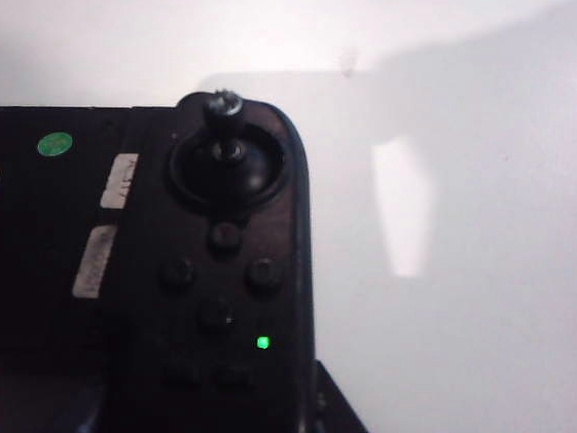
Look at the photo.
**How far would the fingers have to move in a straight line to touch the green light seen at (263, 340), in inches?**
~0.8in.

